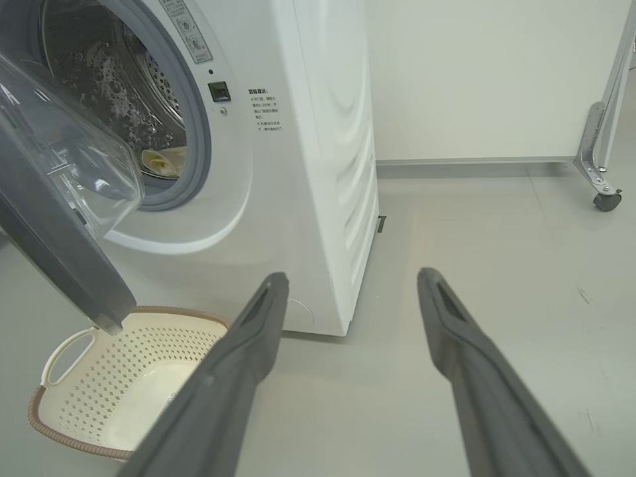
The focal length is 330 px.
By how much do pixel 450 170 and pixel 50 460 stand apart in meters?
1.22

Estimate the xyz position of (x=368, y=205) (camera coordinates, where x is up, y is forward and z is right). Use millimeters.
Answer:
(78, 755, 119)

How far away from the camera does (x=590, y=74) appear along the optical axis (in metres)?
0.78

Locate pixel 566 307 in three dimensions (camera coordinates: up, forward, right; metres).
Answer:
(-0.140, 0.606, 0.501)

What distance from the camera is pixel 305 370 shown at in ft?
2.02

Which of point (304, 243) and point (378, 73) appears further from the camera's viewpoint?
point (378, 73)

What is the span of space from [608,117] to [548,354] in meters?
0.76

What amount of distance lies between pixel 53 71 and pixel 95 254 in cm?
42.8

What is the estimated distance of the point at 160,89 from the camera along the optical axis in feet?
2.37

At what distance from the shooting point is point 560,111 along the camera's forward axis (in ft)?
2.78

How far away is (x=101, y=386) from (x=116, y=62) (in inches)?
24.31

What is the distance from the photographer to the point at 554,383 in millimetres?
501

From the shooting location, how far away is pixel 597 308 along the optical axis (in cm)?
59.0

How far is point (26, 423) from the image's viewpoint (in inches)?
25.80

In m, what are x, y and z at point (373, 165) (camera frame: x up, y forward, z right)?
(0.177, 0.783, 0.136)

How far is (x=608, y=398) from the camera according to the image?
1.522 feet

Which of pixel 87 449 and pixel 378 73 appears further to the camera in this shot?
pixel 378 73

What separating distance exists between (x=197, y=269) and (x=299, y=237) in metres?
0.23

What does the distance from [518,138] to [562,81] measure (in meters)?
0.18

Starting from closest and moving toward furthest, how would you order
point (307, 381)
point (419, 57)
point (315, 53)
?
point (315, 53) → point (307, 381) → point (419, 57)

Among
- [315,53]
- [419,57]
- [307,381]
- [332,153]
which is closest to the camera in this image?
[315,53]

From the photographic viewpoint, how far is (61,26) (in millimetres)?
539

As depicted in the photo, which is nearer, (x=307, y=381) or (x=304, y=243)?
(x=304, y=243)
